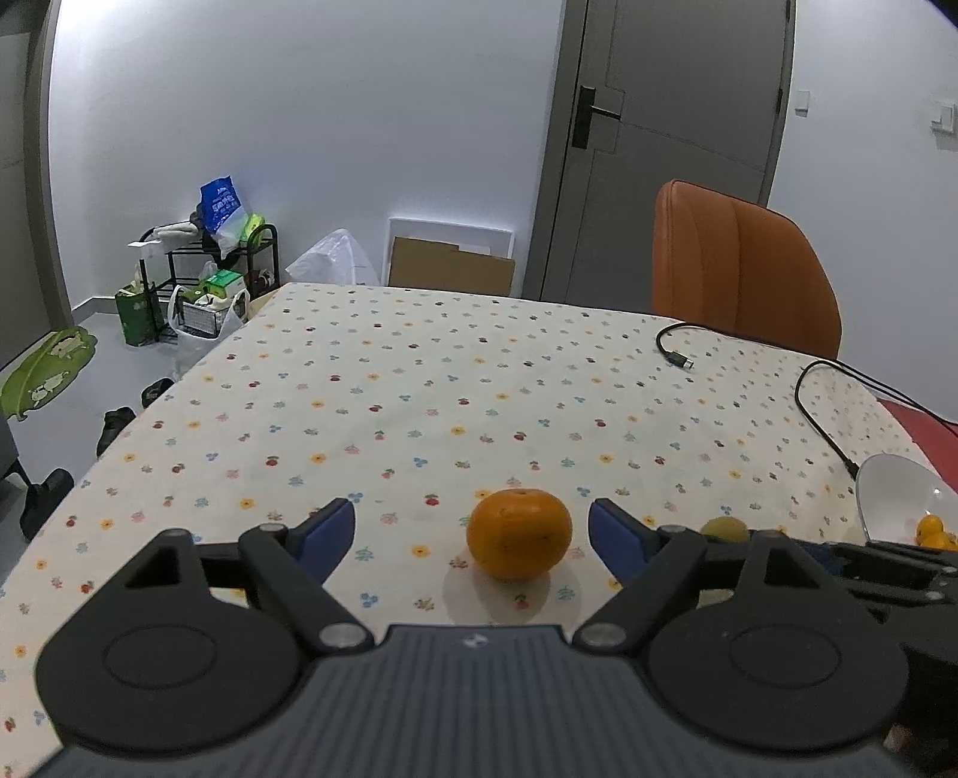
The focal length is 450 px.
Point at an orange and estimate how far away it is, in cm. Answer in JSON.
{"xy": [520, 530], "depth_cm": 16.7}
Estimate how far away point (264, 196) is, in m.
1.506
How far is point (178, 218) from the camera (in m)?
1.551
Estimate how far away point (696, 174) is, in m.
1.340
